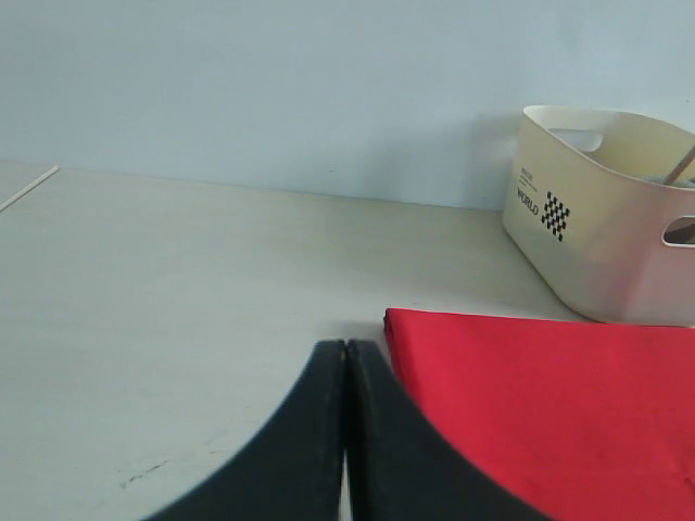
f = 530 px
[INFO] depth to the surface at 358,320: 46.6 cm.
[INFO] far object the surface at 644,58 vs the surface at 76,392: The surface at 644,58.
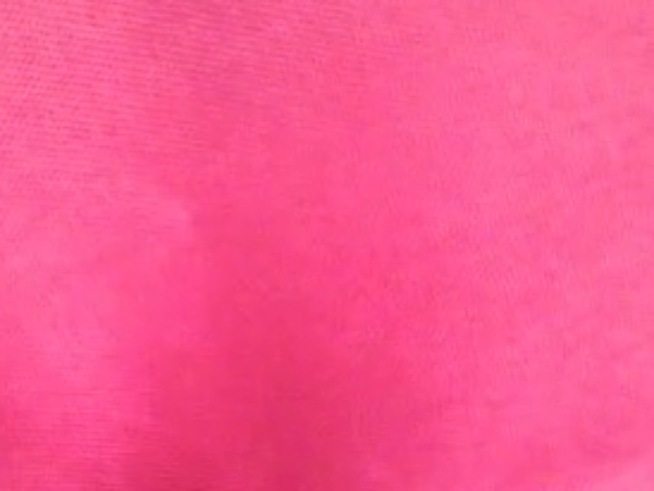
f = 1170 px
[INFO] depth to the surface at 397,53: 11.2 cm.
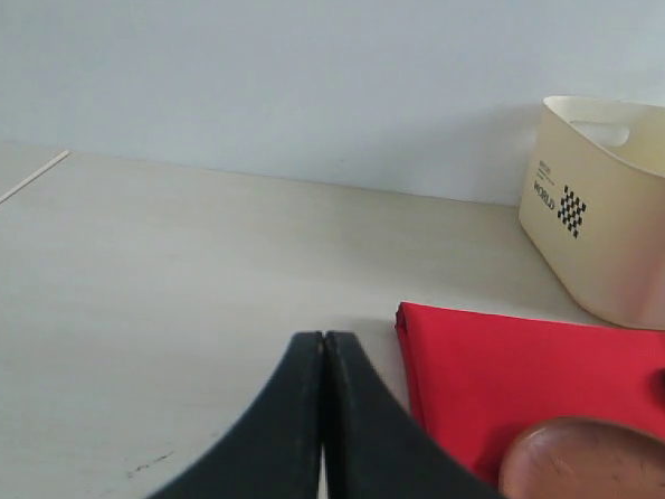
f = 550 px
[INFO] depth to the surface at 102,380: 34.7 cm.
